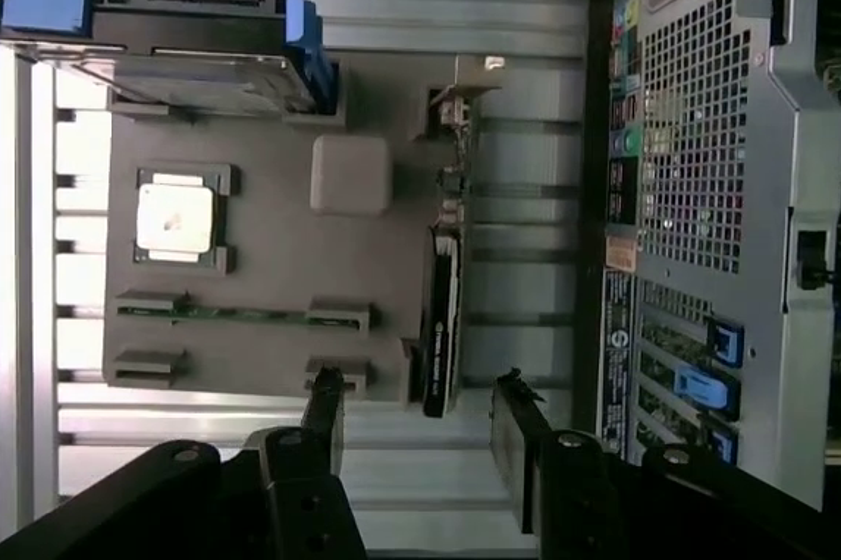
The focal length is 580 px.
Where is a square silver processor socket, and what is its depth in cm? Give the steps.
Location: (175, 204)
Opposite edges: (175, 175), (175, 260)
Span in the image = 260 - 175 = 85 px
Actual span ~ 4.9 cm
Distance = focal length * actual span / span in the image = 580 * 4.9 / 85 = 33.4 cm
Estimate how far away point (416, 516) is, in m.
0.363
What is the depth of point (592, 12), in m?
0.335
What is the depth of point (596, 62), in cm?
33.6
